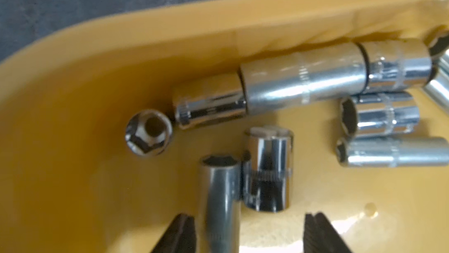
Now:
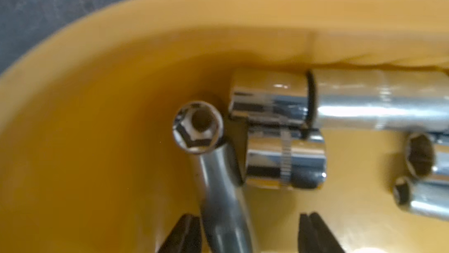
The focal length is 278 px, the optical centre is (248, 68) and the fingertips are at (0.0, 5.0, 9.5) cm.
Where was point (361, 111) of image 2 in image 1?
[286, 92]
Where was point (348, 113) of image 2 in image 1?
[276, 96]
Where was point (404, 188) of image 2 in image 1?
[342, 148]
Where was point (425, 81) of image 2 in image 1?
[337, 54]
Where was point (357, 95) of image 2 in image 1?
[280, 79]
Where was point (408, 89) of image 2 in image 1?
[323, 65]
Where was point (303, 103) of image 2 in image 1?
[238, 97]
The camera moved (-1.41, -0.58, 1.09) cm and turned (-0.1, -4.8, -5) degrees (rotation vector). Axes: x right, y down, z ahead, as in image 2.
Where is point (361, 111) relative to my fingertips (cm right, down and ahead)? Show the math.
Same point in image 1: (286, 92)
Lens distortion: small
With the camera's turn undone = (286, 92) rotated by (0.1, 4.8, 5) degrees = (308, 96)
Disparity in x = 308 − 361 = -53 px
Pixels from centre = 308 − 248 = 60 px
Depth = (focal length × move right − pixels from centre × move ahead) ÷ disparity = (278 × (-1.41) − 60 × 1.09) ÷ (-53) = (-391.98 − 65.4) ÷ (-53) = -457.38 ÷ (-53) = 8.6 cm
Right of the camera = (x − centre x) × depth ÷ focal length = (361 − 248) × 8.6 ÷ 278 = 3.5 cm
Down from the camera = (y − centre y) × depth ÷ focal length = (111 − 68) × 8.6 ÷ 278 = 1.3 cm
Offset = (right, down, depth) − fingertips = (3.5, 1.3, 8.6) − (0.0, 5.0, 9.5) = (3.5, -3.7, -0.9) cm
Is that point where the fingertips would close? no
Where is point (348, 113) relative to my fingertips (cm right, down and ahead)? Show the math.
Same point in image 1: (276, 96)
Lens distortion: small
With the camera's turn undone = (276, 96) rotated by (0.1, 4.8, 5) degrees = (297, 99)
Disparity in x = 297 − 348 = -51 px
Pixels from centre = 297 − 248 = 49 px
Depth = (focal length × move right − pixels from centre × move ahead) ÷ disparity = (278 × (-1.41) − 49 × 1.09) ÷ (-51) = (-391.98 − 53.41) ÷ (-51) = -445.39 ÷ (-51) = 8.7 cm
Right of the camera = (x − centre x) × depth ÷ focal length = (348 − 248) × 8.7 ÷ 278 = 3.1 cm
Down from the camera = (y − centre y) × depth ÷ focal length = (113 − 68) × 8.7 ÷ 278 = 1.4 cm
Offset = (right, down, depth) − fingertips = (3.1, 1.4, 8.7) − (0.0, 5.0, 9.5) = (3.1, -3.6, -0.8) cm
Is that point where the fingertips would close? no
